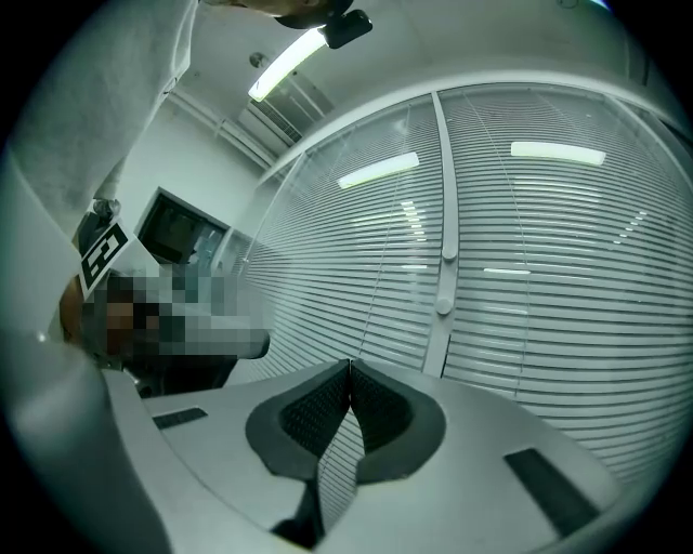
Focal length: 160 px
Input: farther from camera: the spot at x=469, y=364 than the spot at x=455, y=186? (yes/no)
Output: no
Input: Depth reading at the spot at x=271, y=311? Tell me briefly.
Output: About 0.664 m from the camera.
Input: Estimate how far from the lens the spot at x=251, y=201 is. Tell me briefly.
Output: It's roughly 1.691 m from the lens.
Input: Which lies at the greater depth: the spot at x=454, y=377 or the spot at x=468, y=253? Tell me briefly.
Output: The spot at x=468, y=253, by depth.
